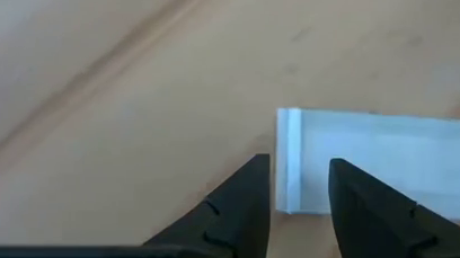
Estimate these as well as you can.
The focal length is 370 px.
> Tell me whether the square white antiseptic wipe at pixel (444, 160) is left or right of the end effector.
right
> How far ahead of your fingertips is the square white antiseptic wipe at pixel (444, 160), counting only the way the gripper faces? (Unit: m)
0.020m
